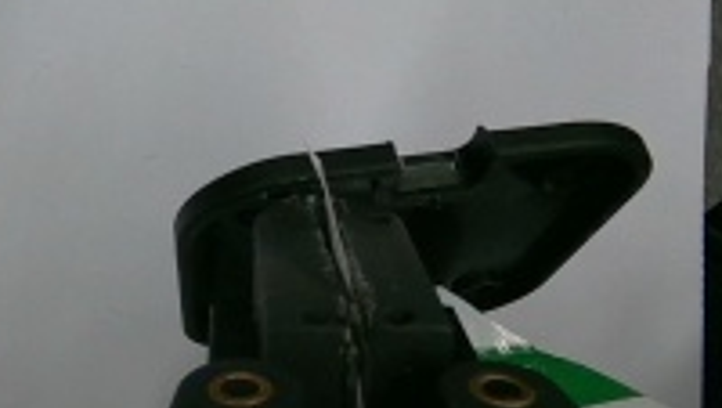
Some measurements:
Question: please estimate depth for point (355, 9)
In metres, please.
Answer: That's 0.29 m.

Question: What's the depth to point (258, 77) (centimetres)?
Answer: Around 27 cm.

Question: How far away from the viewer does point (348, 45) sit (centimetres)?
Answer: 28 cm.

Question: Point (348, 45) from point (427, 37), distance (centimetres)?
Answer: They're about 3 cm apart.

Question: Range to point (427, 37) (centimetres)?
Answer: That's 29 cm.

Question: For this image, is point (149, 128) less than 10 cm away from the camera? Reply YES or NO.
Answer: NO

